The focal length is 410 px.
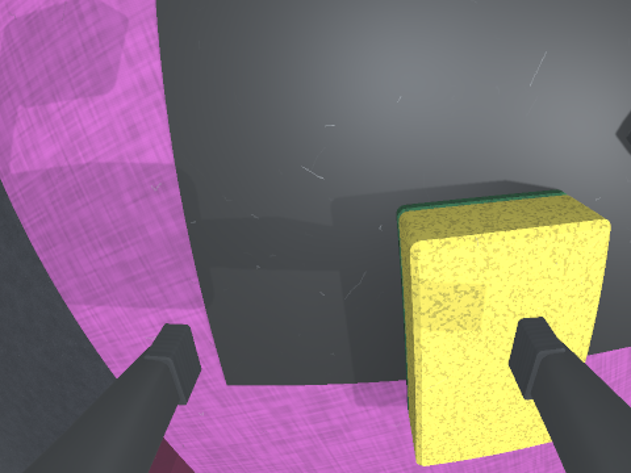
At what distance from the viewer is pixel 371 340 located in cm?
15.8

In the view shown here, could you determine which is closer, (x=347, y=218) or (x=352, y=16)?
(x=352, y=16)

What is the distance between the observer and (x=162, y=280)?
0.16 metres

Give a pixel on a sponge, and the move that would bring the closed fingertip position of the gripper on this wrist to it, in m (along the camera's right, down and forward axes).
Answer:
[480, 308], offset (0.038, -0.008, 0.011)

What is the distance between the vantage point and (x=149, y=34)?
12.2cm

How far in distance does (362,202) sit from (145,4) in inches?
4.07

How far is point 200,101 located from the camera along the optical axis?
12.8cm

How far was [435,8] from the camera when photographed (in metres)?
0.11

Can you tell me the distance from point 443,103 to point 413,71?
1.4 cm

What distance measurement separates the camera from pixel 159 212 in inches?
5.75

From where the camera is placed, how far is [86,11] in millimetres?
119

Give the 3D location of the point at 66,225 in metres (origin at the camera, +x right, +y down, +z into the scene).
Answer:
(-0.105, -0.005, 0.151)

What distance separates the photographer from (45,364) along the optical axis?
56.36 inches

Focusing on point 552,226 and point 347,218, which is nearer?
point 552,226

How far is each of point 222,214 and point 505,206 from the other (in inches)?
3.75

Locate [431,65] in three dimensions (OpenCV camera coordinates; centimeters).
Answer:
(3.6, -5.4, 11.9)

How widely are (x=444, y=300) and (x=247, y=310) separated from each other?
0.08 m
